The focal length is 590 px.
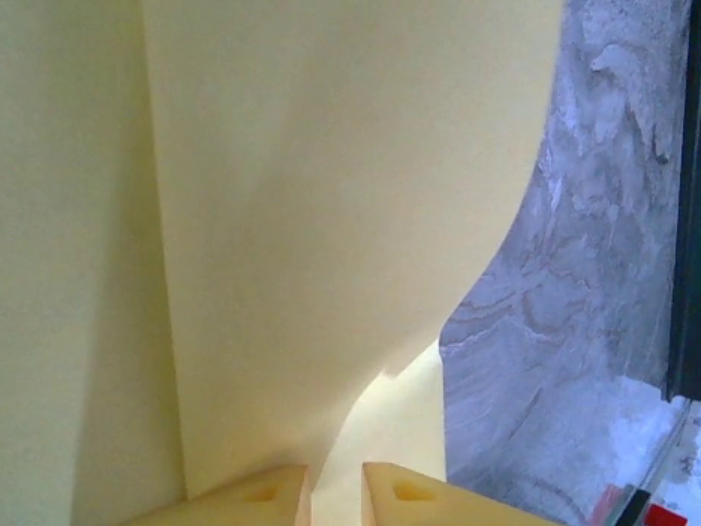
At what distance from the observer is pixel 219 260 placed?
69 mm

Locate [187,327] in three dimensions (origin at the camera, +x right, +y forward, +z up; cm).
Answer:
(-1.9, 6.8, -0.8)

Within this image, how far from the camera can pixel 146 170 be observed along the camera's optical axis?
5.9cm

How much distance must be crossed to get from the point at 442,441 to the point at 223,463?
69mm

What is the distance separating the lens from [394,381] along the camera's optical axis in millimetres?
108

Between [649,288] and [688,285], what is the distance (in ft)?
0.229

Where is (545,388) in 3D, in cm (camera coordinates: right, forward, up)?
(6.5, 19.7, -4.2)

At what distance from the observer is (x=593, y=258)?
0.654 feet

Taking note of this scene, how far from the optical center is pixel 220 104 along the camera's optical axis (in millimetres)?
64

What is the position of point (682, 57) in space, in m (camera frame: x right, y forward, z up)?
(0.121, 0.221, 0.075)

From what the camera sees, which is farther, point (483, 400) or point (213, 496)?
point (483, 400)

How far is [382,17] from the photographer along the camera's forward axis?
8.0cm

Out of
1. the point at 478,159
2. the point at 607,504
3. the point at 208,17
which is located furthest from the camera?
the point at 607,504

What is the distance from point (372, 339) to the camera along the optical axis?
0.319 ft

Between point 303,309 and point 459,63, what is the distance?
0.160 ft

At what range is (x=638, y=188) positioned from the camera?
8.72 inches

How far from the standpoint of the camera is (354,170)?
8.3cm

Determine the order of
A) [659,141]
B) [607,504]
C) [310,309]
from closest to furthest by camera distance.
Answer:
1. [310,309]
2. [659,141]
3. [607,504]

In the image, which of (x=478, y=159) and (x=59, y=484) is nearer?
(x=59, y=484)

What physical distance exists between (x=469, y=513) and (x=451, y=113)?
0.062 metres

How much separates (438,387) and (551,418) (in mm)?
107

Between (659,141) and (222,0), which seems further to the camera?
(659,141)

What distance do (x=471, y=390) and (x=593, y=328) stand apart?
3.97 inches
